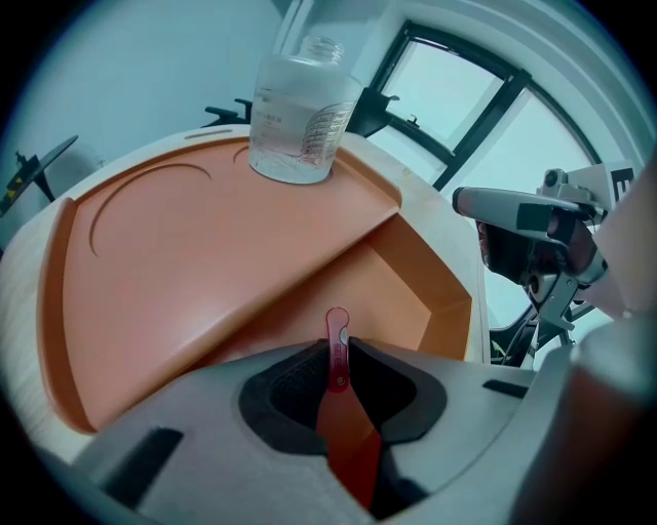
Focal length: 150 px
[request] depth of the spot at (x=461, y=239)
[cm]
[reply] 38.0 cm
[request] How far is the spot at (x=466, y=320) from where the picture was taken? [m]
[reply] 0.113 m
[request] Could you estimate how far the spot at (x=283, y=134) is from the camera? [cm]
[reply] 7.1 cm
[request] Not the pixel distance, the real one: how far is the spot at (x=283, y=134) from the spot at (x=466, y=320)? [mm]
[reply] 203 mm
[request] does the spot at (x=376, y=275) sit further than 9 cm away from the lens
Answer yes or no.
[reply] yes
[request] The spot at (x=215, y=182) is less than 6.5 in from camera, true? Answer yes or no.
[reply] yes
